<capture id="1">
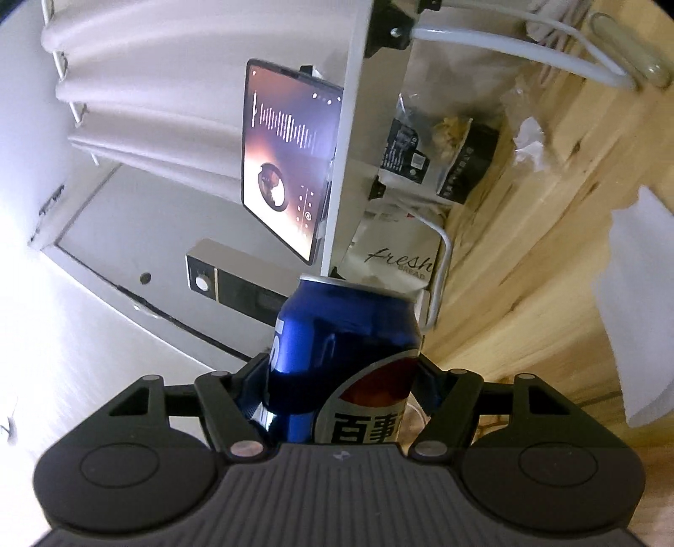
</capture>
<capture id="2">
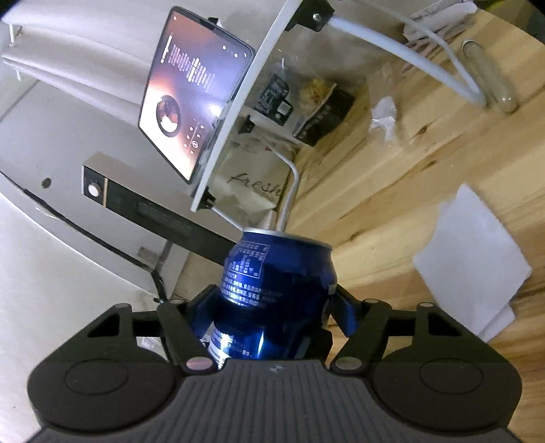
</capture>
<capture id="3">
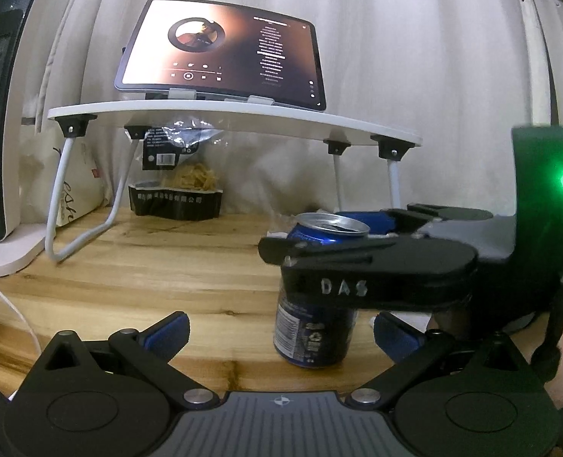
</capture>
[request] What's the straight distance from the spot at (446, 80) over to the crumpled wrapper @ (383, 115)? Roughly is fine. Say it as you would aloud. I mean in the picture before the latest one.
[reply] one hundred eighty-three millimetres
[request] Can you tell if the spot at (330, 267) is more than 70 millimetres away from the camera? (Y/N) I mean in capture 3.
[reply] Y
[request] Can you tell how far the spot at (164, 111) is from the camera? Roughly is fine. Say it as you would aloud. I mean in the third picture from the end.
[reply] seven hundred forty-five millimetres
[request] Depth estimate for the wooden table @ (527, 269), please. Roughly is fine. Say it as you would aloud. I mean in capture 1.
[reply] two hundred sixty-two millimetres
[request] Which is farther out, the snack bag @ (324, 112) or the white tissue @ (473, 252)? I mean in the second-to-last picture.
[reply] the snack bag
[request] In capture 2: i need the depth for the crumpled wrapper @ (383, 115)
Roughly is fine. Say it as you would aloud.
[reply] three hundred twenty-five millimetres
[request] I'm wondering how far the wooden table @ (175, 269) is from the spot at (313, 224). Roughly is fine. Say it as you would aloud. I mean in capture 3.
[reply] two hundred thirty-four millimetres
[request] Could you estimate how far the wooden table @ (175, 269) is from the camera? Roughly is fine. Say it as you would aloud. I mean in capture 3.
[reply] three hundred fifty-two millimetres
